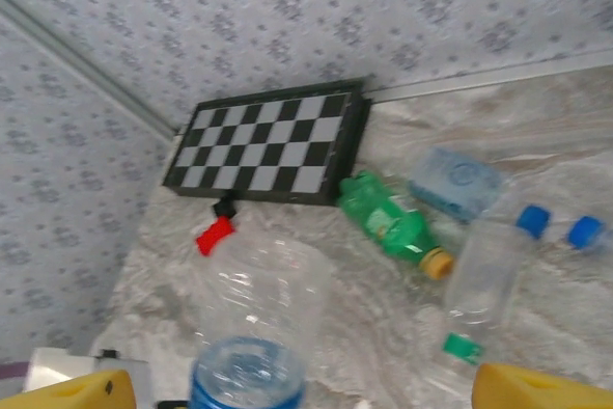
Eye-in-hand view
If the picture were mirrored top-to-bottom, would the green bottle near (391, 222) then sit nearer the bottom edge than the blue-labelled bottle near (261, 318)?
yes
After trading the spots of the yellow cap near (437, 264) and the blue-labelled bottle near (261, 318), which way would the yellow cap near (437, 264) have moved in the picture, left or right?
left
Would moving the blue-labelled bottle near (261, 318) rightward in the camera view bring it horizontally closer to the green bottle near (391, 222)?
yes
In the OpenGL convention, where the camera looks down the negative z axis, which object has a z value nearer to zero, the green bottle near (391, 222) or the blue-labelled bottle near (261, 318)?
the blue-labelled bottle
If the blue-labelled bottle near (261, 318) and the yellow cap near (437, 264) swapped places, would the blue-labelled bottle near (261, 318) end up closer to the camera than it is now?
no
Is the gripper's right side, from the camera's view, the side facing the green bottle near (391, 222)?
yes
